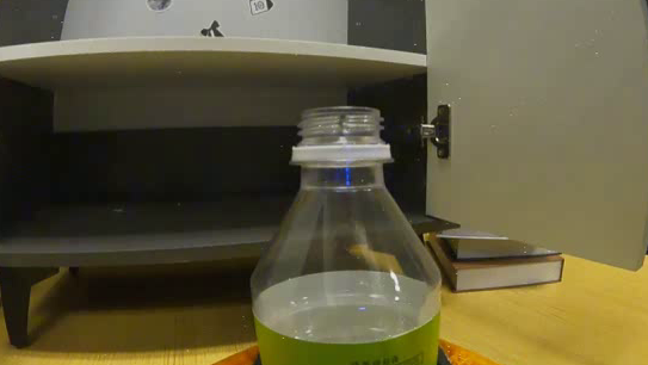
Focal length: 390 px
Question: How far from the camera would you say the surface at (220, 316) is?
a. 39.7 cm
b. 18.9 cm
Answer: a

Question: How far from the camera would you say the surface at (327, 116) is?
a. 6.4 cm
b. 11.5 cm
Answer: b

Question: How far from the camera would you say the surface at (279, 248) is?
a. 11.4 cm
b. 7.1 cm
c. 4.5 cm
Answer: a

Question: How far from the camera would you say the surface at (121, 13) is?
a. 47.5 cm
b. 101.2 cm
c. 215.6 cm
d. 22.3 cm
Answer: a

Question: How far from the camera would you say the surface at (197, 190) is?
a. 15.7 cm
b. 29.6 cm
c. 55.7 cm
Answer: c

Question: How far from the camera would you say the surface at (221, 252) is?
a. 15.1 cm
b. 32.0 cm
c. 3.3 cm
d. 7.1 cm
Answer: b

